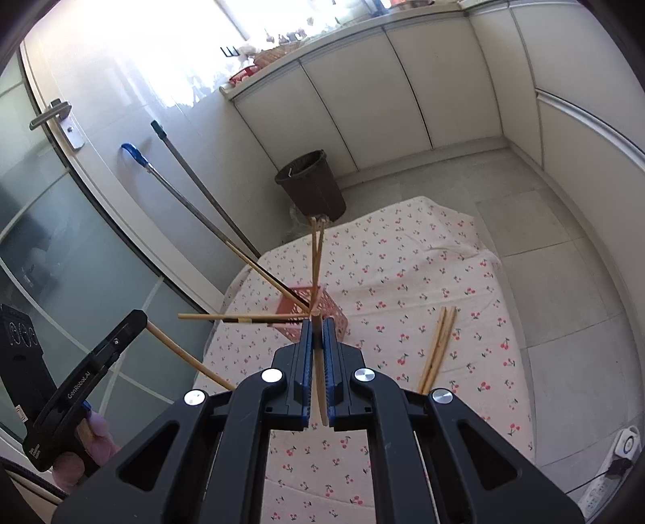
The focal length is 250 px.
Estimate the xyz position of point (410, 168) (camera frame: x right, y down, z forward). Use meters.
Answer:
(0.474, -0.499, 1.143)

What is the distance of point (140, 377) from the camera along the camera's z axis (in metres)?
0.389

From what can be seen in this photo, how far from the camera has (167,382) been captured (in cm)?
44.7

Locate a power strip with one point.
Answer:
(594, 493)

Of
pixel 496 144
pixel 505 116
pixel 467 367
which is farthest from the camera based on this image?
pixel 496 144

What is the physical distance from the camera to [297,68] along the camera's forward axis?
2.762 ft

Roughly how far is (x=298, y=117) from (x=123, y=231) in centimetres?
93.7

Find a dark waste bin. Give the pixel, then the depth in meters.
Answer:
(311, 185), 1.008 meters

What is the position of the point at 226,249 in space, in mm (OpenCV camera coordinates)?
(-332, -59, 857)

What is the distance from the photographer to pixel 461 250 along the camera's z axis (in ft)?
1.275

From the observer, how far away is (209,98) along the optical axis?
0.863 meters

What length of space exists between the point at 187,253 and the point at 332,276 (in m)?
0.483

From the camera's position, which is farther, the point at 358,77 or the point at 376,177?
the point at 376,177

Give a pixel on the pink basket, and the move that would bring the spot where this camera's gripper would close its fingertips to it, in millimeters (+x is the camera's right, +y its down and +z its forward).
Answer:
(286, 303), offset (-52, 22, 259)

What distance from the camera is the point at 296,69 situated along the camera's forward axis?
84.9 cm

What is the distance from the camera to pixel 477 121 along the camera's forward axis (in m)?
0.843

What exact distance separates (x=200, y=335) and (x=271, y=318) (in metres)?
0.353

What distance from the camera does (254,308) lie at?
0.565m

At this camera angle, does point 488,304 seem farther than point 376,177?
No

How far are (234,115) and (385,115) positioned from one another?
2.371 feet
